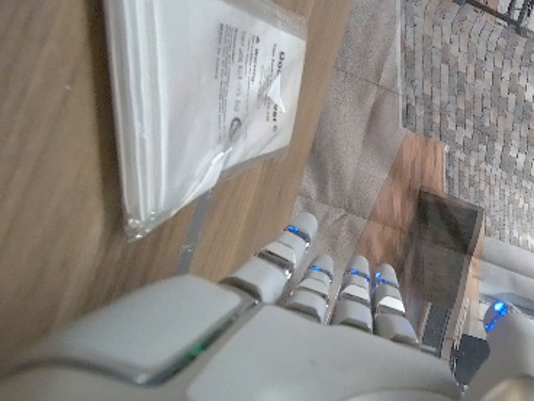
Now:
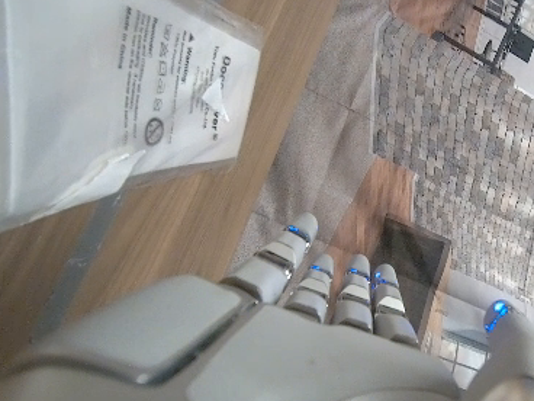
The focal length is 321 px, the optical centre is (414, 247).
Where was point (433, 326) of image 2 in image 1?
[470, 291]
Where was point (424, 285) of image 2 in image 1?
[460, 253]
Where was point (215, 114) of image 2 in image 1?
[275, 107]
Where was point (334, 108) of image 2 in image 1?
[363, 85]
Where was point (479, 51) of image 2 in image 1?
[503, 11]
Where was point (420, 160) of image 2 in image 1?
[449, 131]
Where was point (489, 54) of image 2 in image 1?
[513, 13]
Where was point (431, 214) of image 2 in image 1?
[463, 183]
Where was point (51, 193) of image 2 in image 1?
[182, 192]
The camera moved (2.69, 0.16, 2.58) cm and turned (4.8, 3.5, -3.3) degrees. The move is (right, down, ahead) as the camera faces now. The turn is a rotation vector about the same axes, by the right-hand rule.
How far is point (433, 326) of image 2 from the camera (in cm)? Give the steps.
Match in image 1: (470, 291)
Lens distortion: small, but non-square pixels can throw off triangulation
Depth by eye ≈ 53.7 cm
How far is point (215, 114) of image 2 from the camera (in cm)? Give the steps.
Match in image 1: (275, 107)
Lens distortion: small, but non-square pixels can throw off triangulation
Depth by eye ≈ 26.7 cm
